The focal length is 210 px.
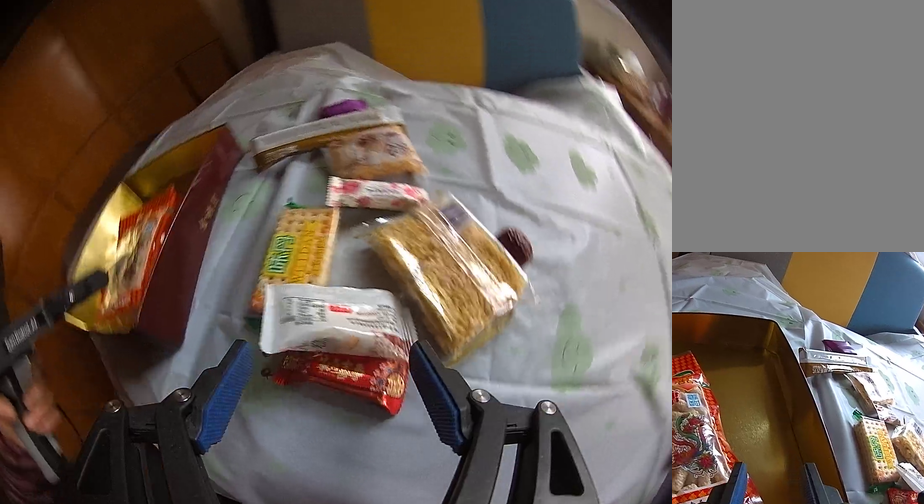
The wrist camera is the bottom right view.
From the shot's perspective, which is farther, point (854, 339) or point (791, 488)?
point (854, 339)

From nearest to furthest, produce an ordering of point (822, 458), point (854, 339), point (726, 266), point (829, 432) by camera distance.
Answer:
1. point (822, 458)
2. point (829, 432)
3. point (854, 339)
4. point (726, 266)

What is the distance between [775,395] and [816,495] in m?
0.19

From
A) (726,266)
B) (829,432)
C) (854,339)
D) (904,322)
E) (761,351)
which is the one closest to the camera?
(829,432)

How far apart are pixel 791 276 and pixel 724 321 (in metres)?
0.76

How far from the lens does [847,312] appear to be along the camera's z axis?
101.5 cm

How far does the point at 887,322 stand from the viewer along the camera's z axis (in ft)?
3.42

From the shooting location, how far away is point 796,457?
21.0 cm

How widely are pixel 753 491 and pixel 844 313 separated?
100.3cm

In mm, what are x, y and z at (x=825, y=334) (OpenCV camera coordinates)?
(55, -87, 412)

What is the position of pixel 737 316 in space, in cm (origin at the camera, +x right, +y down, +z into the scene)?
(-8.3, -8.9, 28.3)

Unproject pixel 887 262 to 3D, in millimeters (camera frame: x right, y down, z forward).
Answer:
(464, -599, 887)

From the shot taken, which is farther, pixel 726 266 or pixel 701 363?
pixel 726 266

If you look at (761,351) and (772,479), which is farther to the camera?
(761,351)

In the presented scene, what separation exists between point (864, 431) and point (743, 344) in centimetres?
21.2

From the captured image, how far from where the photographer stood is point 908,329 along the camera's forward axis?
106.5 centimetres

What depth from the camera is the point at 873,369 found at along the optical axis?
43.3cm

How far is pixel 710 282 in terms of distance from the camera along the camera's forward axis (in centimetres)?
46.3

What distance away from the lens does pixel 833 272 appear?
0.91 m

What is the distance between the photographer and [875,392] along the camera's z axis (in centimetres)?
32.9

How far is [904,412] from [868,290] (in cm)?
78.8

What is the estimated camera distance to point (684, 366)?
231 mm

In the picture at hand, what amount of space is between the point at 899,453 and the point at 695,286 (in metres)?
0.54
